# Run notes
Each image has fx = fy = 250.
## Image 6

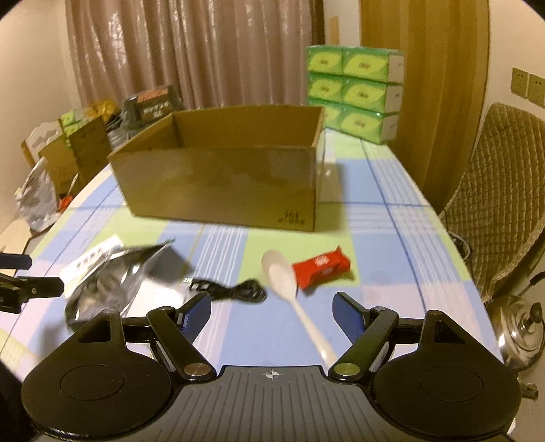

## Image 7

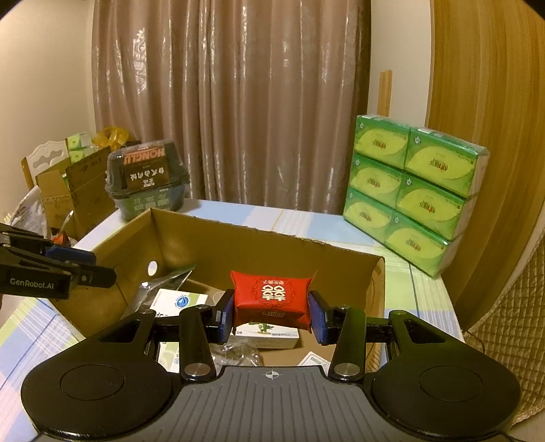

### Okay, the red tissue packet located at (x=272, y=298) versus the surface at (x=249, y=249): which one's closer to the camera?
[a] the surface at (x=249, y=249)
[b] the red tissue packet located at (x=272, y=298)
[b]

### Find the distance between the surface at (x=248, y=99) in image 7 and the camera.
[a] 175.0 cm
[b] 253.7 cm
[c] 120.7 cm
[c]

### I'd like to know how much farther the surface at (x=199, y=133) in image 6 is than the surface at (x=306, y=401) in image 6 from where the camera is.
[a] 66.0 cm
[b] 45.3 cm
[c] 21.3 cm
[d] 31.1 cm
[b]

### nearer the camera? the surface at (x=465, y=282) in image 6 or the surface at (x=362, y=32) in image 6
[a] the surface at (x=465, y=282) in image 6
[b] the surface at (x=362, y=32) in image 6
[a]

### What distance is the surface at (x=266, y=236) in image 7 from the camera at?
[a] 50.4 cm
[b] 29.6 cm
[b]

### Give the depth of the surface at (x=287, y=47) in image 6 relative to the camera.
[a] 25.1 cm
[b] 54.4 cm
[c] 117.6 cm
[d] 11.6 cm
[c]

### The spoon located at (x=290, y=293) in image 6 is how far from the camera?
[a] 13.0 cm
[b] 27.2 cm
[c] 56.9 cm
[b]

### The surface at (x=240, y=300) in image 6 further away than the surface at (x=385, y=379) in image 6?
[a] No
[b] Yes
[b]

